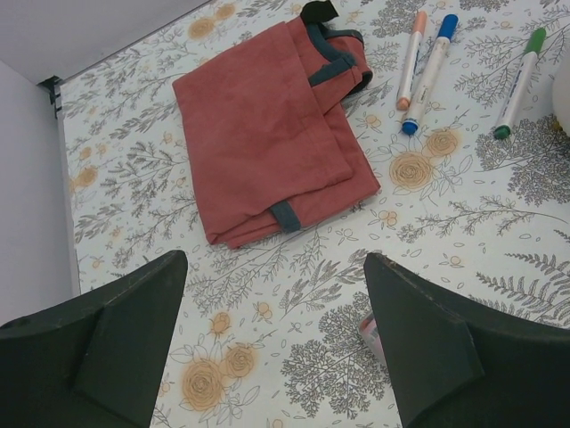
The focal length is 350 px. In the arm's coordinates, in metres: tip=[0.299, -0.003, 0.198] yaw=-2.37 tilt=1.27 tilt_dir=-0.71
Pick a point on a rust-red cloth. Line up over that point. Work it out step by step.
Rust-red cloth: pixel (272, 143)
Going straight down, the gripper lands at: (330, 311)
Gap right in the image ≈ -0.048 m
Gap up in the image ≈ 0.165 m
Image right, in the arm's axes = (cos(yaw), sin(yaw)) = (cos(-2.37), sin(-2.37)) = (-0.717, -0.697)
Image up, in the arm's axes = (-sin(yaw), cos(yaw)) = (0.697, -0.717)
Move = gap right × image right + gap up × image up = -0.048 × (-0.717, -0.697) + 0.165 × (0.697, -0.717) = (0.149, -0.085) m
Target = tip + move = (0.299, -0.003) + (0.149, -0.085) = (0.448, -0.088) m
Distance to move = √(0.149² + (-0.085)²) = 0.172 m
Lined up before moving (within 0.02 m)? 0.172 ≥ 0.02, so no
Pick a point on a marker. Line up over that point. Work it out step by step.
Marker: pixel (533, 48)
Going straight down, the gripper lands at: (330, 311)
Gap right in the image ≈ 0.210 m
Gap up in the image ≈ 0.237 m
Image right, in the arm's axes = (cos(yaw), sin(yaw)) = (cos(-2.37), sin(-2.37)) = (-0.717, -0.697)
Image up, in the arm's axes = (-sin(yaw), cos(yaw)) = (0.697, -0.717)
Move = gap right × image right + gap up × image up = 0.210 × (-0.717, -0.697) + 0.237 × (0.697, -0.717) = (0.015, -0.316) m
Target = tip + move = (0.299, -0.003) + (0.015, -0.316) = (0.314, -0.319) m
Distance to move = √(0.015² + (-0.316)²) = 0.316 m
Lined up before moving (within 0.02 m)? 0.316 ≥ 0.02, so no
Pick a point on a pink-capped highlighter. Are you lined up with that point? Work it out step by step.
Pink-capped highlighter: pixel (404, 91)
Going straight down, the gripper lands at: (330, 311)
Gap right in the image ≈ 0.089 m
Gap up in the image ≈ 0.212 m
Image right, in the arm's axes = (cos(yaw), sin(yaw)) = (cos(-2.37), sin(-2.37)) = (-0.717, -0.697)
Image up, in the arm's axes = (-sin(yaw), cos(yaw)) = (0.697, -0.717)
Move = gap right × image right + gap up × image up = 0.089 × (-0.717, -0.697) + 0.212 × (0.697, -0.717) = (0.084, -0.214) m
Target = tip + move = (0.299, -0.003) + (0.084, -0.214) = (0.383, -0.217) m
Distance to move = √(0.084² + (-0.214)²) = 0.230 m
Lined up (within 0.02 m)? 0.230 ≥ 0.02, so no
